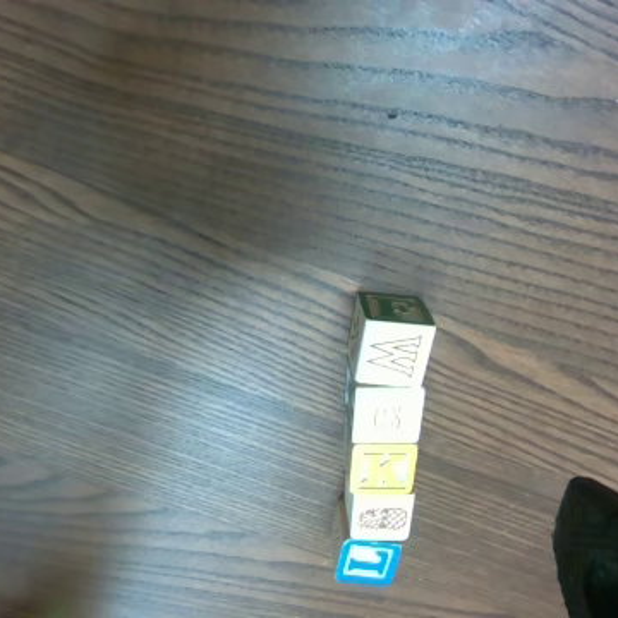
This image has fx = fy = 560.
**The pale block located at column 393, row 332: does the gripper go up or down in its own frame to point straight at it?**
down

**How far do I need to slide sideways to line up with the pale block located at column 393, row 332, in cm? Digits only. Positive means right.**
6

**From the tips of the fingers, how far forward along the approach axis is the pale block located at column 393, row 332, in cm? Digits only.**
13

